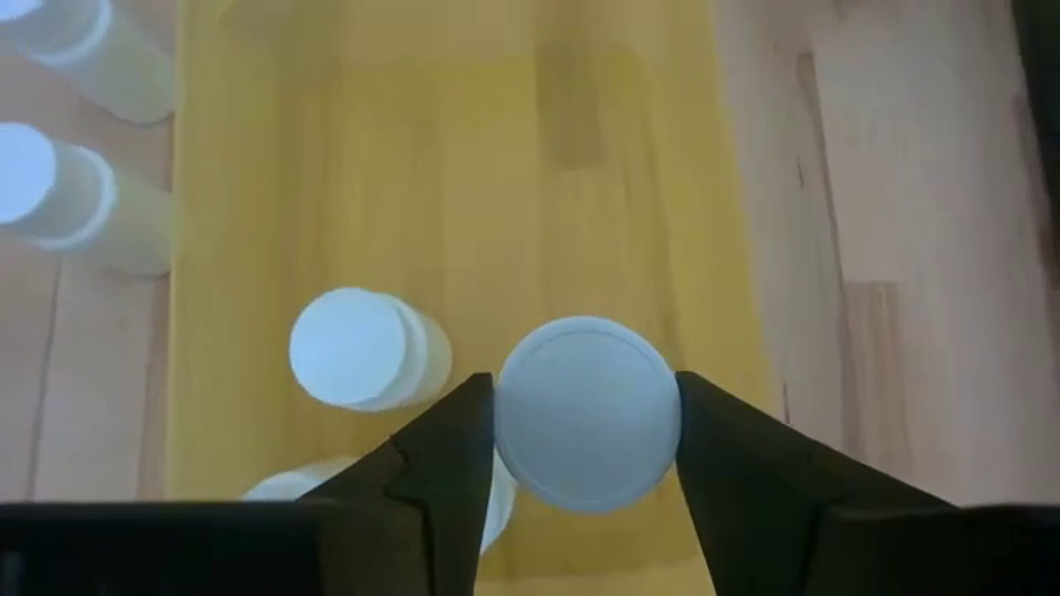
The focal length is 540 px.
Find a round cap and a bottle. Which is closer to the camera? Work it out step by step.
Round cap: pixel (587, 398), depth ~ 9.9 cm
Bottle: pixel (78, 35), depth ~ 19.9 cm
Comparison: 9.9 < 19.9
Answer: round cap
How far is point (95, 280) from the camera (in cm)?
24.0
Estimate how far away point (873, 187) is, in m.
0.240
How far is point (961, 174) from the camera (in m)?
0.241
